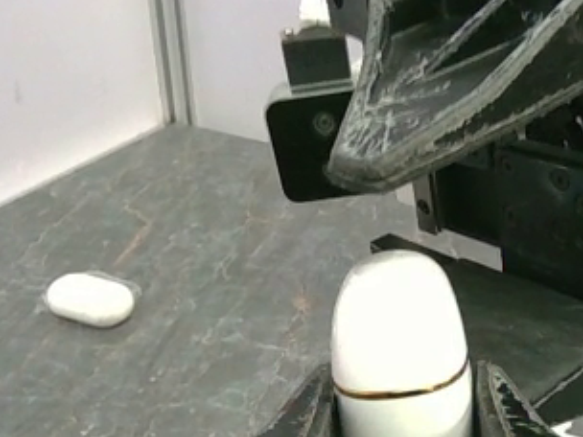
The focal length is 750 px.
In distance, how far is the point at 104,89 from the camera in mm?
906

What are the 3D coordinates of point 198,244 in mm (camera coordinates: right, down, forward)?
(-81, 25, 698)

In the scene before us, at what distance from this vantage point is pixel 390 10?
0.19 metres

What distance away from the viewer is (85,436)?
486 mm

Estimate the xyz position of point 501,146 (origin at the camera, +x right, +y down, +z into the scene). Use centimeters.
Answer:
(5.9, -2.0, 20.7)

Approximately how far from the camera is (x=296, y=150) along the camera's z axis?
26.5 cm

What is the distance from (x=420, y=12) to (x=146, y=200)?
2.017 ft

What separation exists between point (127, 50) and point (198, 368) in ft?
1.64

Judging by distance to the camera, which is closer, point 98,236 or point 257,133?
point 98,236

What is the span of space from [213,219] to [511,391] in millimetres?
624

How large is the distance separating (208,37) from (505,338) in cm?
81.3

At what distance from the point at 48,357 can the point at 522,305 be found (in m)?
0.44

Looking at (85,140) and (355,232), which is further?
(85,140)

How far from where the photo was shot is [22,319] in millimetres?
604

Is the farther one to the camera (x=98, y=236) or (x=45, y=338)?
(x=98, y=236)

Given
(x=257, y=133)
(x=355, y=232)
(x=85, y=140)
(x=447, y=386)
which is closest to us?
(x=447, y=386)

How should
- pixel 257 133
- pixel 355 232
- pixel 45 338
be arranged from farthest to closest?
1. pixel 257 133
2. pixel 355 232
3. pixel 45 338

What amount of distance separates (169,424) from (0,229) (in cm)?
32.5

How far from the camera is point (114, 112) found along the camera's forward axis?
0.92 meters

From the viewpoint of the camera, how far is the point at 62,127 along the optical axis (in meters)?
0.86

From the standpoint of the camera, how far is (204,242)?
2.300 ft

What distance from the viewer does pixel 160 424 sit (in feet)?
1.61

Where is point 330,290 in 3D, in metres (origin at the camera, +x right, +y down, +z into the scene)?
(0.033, 0.060, 0.622)
